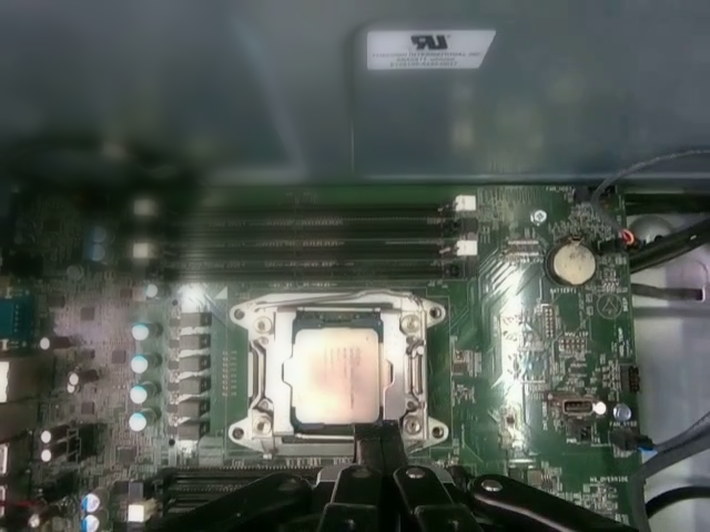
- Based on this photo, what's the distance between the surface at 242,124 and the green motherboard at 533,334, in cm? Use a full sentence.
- Taking depth into account, the surface at 242,124 and the green motherboard at 533,334 are 16 cm apart.
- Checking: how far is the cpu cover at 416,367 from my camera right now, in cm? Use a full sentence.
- The photo places the cpu cover at 416,367 at a depth of 20 cm.
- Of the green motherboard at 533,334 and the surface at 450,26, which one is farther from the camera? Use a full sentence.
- From the camera's viewpoint, the farther of the surface at 450,26 and the green motherboard at 533,334 is the green motherboard at 533,334.
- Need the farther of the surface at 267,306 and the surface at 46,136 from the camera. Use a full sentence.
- Out of the surface at 267,306 and the surface at 46,136, the one further from the camera is the surface at 267,306.
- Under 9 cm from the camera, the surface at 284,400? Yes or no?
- no
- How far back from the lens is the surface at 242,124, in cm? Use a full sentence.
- Looking through the camera, the surface at 242,124 is about 16 cm away.
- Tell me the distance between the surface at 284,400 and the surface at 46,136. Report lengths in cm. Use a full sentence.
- distance from the surface at 284,400 to the surface at 46,136 is roughly 14 cm
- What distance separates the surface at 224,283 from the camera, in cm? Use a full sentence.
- From the viewpoint of this photo, the surface at 224,283 is 21 cm away.
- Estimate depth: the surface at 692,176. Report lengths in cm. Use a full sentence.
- The surface at 692,176 has a depth from the camera of 21 cm.
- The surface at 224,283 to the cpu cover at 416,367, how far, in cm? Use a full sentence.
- The segment joining the surface at 224,283 and the cpu cover at 416,367 has a length of 10 cm.
